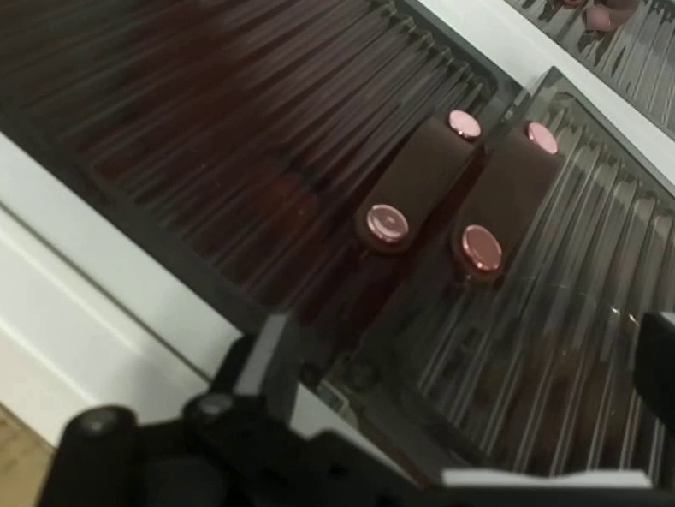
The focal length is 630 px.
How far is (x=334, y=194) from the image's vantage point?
0.21 metres

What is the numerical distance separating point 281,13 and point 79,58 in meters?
0.09

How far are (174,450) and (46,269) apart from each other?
64mm

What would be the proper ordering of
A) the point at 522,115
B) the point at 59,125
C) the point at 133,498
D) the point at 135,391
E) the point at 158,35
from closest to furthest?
the point at 133,498
the point at 135,391
the point at 59,125
the point at 158,35
the point at 522,115

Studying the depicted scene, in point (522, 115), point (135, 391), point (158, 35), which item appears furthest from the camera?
point (522, 115)

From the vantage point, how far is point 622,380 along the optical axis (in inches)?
8.72

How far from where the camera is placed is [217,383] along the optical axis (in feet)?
0.41

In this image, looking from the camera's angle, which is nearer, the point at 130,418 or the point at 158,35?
the point at 130,418

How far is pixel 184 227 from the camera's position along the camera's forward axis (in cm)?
17.3

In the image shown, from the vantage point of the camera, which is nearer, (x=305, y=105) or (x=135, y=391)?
(x=135, y=391)

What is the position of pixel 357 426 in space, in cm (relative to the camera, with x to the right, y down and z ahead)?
(0.5, 4.5, 16.2)

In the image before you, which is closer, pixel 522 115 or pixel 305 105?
pixel 305 105

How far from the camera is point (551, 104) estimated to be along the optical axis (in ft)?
0.97

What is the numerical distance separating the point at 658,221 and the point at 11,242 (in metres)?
0.26

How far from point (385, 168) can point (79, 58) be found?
0.10m

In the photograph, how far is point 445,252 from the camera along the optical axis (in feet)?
0.70

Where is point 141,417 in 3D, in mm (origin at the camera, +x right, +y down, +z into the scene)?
(-44, 37, 141)

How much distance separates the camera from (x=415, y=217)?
208 mm

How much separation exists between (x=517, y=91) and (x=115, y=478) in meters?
0.25

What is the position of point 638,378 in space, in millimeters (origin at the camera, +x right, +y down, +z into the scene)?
(77, 32, 160)

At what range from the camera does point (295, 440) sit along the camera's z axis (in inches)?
3.94

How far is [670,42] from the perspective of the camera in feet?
1.44
